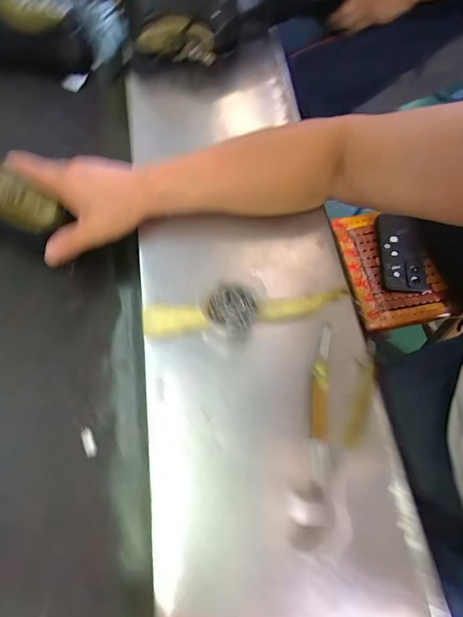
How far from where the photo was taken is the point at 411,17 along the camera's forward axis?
0.693 m

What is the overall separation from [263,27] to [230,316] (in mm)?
479

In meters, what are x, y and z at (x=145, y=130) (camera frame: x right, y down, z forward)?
(-0.129, -0.267, 0.519)

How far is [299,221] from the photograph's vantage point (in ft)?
1.337

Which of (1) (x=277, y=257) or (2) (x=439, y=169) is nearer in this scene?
(2) (x=439, y=169)

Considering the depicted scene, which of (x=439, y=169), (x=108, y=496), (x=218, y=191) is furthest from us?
(x=218, y=191)

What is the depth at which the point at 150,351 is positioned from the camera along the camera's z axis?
13.82 inches

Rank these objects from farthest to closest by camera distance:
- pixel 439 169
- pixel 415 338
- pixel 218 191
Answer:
1. pixel 415 338
2. pixel 218 191
3. pixel 439 169

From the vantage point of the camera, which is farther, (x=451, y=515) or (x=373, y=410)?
(x=451, y=515)

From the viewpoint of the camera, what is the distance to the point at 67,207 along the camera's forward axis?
14.23 inches

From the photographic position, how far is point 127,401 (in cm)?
37.7

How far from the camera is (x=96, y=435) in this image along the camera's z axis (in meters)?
0.358

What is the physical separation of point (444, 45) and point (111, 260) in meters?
0.777

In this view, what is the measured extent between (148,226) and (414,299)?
50.8 cm

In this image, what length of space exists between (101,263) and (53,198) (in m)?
0.108

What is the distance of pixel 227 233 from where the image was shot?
0.404 m

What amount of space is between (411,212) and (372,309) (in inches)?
12.95

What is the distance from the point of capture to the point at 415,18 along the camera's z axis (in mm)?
687

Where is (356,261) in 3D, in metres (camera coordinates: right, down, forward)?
(0.244, -0.092, 0.673)

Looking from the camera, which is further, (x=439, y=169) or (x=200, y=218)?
(x=200, y=218)

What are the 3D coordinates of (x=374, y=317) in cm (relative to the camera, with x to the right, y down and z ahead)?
(26.1, 1.6, 63.2)

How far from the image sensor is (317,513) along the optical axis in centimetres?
29.0

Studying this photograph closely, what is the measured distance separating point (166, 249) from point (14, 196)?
161 millimetres
